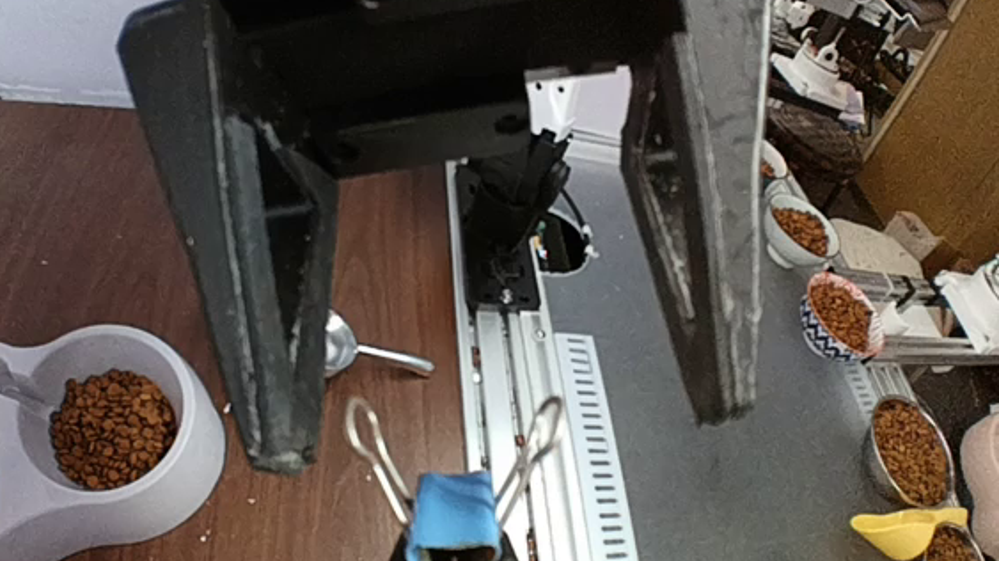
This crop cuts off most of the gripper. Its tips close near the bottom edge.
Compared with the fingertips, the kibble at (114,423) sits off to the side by 231 millimetres to the left.
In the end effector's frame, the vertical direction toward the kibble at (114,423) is down.
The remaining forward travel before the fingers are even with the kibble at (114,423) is 208 millimetres.
